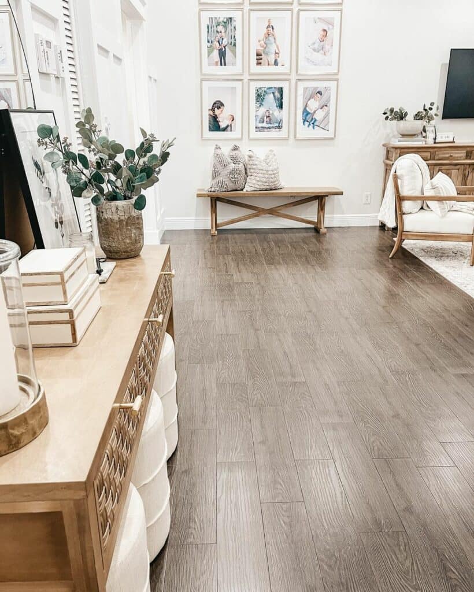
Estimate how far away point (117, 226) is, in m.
1.844
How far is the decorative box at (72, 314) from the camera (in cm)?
116.7
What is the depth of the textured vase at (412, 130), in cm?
558.2
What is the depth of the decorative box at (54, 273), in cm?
116.4
